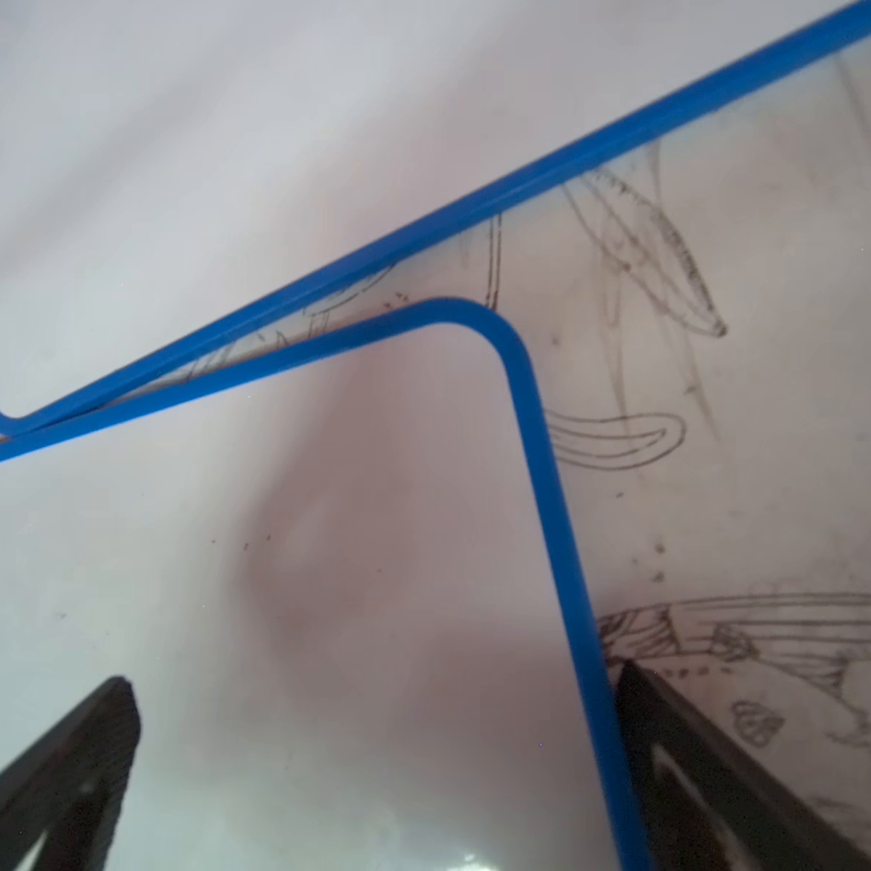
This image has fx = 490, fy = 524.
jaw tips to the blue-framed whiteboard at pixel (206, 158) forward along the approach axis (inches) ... 4.2
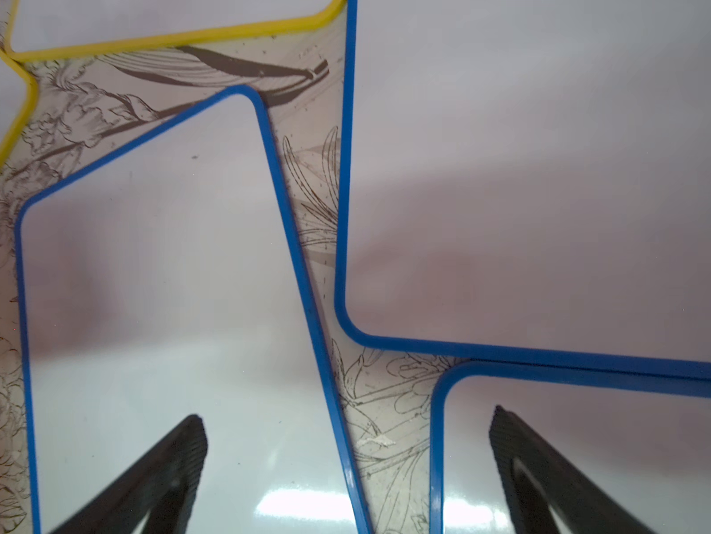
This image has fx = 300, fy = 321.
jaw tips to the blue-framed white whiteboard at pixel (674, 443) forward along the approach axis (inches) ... 0.5
